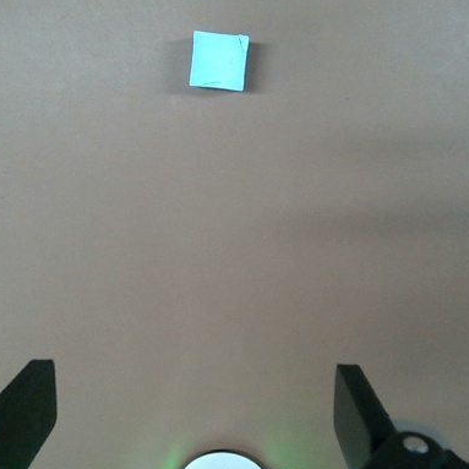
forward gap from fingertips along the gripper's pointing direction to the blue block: 38 cm
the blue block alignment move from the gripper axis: 0 cm to the right and 21 cm up
